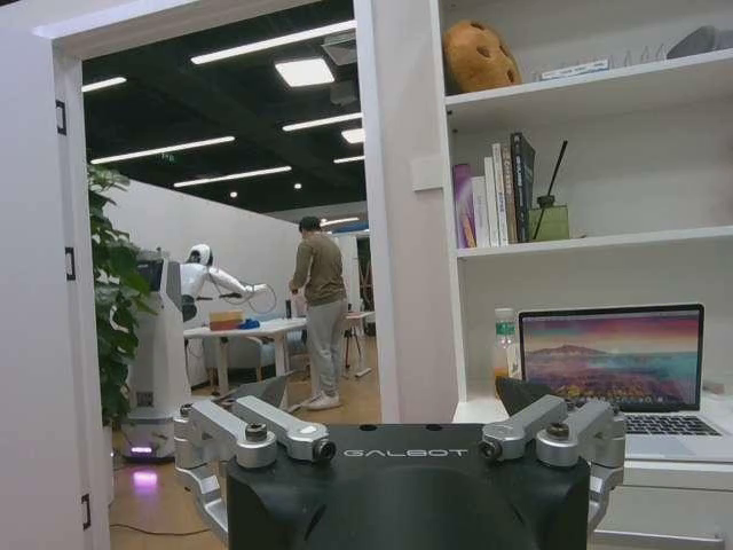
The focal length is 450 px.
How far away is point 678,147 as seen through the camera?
3.586 ft

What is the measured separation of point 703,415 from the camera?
2.639 feet

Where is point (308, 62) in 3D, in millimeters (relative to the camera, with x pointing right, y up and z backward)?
(-680, 2519, -5182)

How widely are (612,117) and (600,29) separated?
0.229 meters

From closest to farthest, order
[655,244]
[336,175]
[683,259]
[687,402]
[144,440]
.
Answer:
[687,402] → [655,244] → [683,259] → [144,440] → [336,175]

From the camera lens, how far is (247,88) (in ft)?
20.743

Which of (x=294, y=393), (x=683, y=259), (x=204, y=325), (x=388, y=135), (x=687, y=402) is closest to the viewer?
(x=687, y=402)

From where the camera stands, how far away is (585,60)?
114.8cm

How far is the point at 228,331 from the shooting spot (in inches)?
141.02

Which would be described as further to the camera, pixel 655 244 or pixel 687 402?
pixel 655 244

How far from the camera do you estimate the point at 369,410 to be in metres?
3.768

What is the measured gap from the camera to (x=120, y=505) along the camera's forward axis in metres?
2.265

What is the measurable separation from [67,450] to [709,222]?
2102mm

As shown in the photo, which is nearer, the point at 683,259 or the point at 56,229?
the point at 683,259

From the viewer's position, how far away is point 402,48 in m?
1.291

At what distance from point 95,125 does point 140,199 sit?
10.754 feet

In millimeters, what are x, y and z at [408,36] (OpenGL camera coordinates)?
(117, 701, -1286)

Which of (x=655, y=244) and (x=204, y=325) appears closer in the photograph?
(x=655, y=244)

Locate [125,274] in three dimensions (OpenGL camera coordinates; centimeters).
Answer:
(-124.9, 3.0, -231.2)

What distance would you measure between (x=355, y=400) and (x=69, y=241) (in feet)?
9.594

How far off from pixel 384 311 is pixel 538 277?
0.430 m

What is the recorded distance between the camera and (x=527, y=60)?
1.188 metres

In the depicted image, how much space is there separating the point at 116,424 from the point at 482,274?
3154 millimetres
